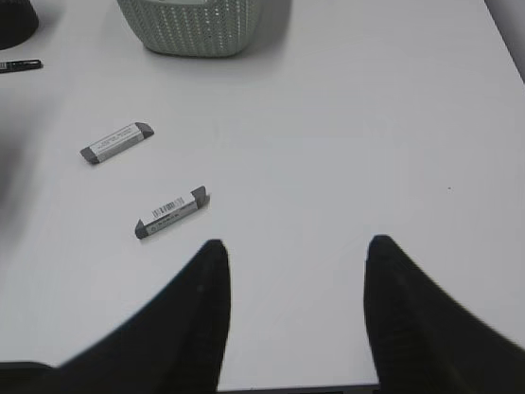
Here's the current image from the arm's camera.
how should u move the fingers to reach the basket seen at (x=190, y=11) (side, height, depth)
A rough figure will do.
About 10 cm to the left, 3 cm up and 37 cm forward.
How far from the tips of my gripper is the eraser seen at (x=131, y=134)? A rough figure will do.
I'd put it at 35 cm.
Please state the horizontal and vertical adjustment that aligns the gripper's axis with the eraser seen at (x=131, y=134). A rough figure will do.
To center the eraser seen at (x=131, y=134) on the tool axis, the gripper moves 15 cm to the left and 7 cm down.
